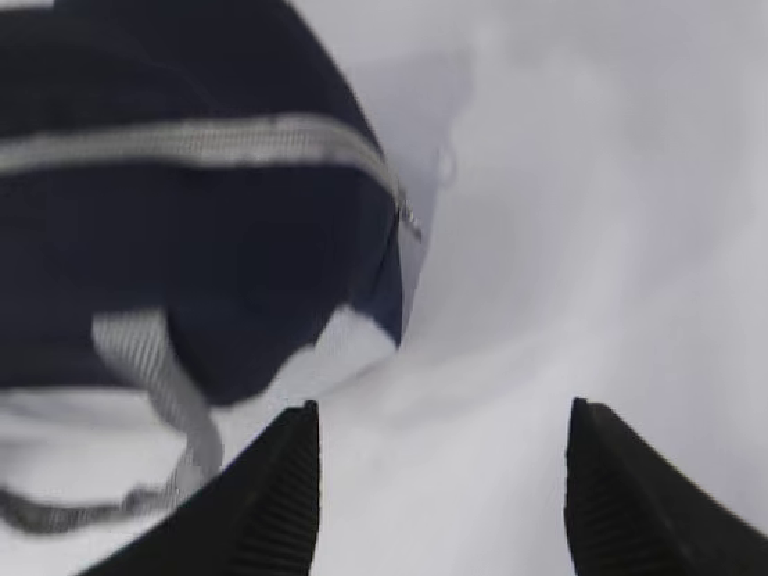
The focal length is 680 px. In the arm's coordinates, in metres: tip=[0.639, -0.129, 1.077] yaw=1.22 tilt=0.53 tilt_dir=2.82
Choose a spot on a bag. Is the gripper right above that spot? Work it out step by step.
Bag: pixel (180, 210)
Spot straight below the gripper: (439, 399)
Error right in the image ≈ -0.065 m
Error up in the image ≈ 0.054 m
Image right, in the arm's axes = (cos(yaw), sin(yaw)) = (cos(1.22), sin(1.22)) = (0.344, 0.939)
Image up, in the arm's axes = (-sin(yaw), cos(yaw)) = (-0.939, 0.344)
Move = error right × image right + error up × image up = -0.065 × (0.344, 0.939) + 0.054 × (-0.939, 0.344) = (-0.073, -0.042) m
Target = tip + move = (0.639, -0.129) + (-0.073, -0.042) = (0.566, -0.171) m
Distance to move = √((-0.073)² + (-0.042)²) = 0.084 m
Lined up (within 0.02 m)? 0.084 ≥ 0.02, so no
